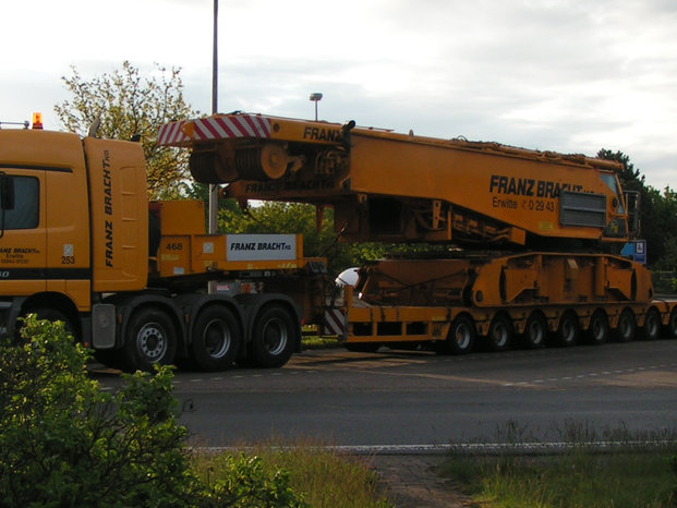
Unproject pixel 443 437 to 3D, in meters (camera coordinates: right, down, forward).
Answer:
(1.01, 1.78, 10.76)

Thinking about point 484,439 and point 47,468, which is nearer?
point 47,468

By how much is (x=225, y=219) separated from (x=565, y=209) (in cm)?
827

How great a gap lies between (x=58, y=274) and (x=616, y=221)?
15.5 m

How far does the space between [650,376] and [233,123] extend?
7.98 m

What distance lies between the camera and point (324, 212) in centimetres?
2507

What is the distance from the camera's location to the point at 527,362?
20.6 metres

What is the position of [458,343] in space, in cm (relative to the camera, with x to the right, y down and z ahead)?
(239, 179, 2214)

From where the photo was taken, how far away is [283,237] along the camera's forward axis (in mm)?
19315

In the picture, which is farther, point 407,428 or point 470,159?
point 470,159

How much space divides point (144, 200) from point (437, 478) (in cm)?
936

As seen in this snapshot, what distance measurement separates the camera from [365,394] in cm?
1482

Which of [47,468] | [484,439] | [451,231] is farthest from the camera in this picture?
[451,231]

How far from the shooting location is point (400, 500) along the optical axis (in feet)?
24.0

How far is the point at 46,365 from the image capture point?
177 inches

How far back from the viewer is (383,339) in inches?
822

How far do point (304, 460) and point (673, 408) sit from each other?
7336 millimetres

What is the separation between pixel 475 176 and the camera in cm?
2236

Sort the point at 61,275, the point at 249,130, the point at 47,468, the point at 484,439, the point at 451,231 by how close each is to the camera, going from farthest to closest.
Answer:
the point at 451,231 > the point at 249,130 > the point at 61,275 > the point at 484,439 > the point at 47,468

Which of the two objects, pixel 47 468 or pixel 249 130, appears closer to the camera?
pixel 47 468

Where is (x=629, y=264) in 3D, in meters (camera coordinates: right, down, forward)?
(6.96, 0.25, 26.66)

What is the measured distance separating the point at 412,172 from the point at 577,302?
6122 mm

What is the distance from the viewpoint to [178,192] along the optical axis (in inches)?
1168
